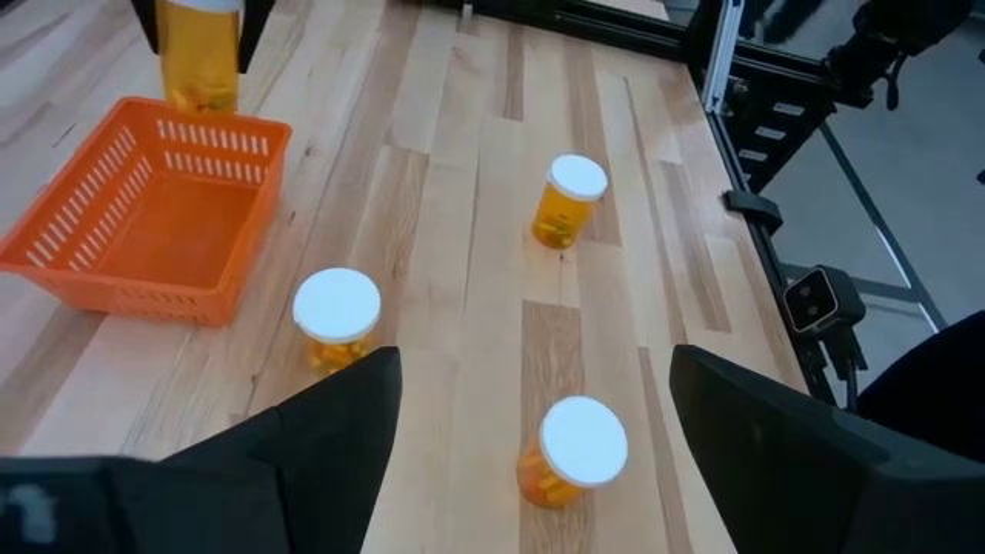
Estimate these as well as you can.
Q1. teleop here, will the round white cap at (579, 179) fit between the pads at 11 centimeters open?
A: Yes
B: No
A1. A

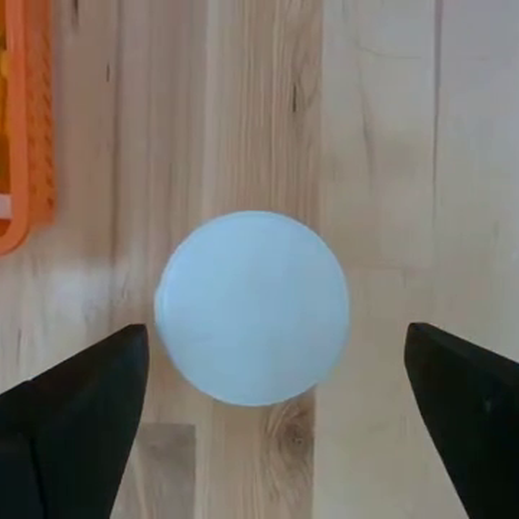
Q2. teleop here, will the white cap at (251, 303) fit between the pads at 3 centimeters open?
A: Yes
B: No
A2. B

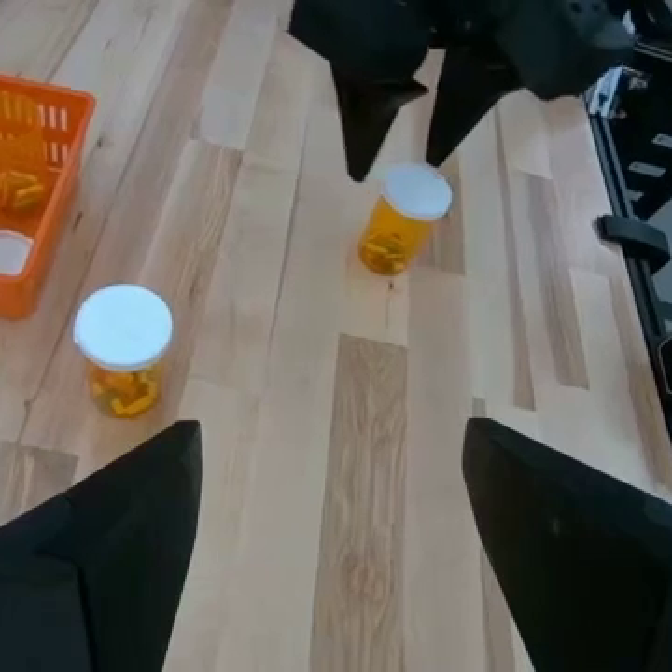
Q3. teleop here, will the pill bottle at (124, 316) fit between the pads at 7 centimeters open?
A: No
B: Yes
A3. B

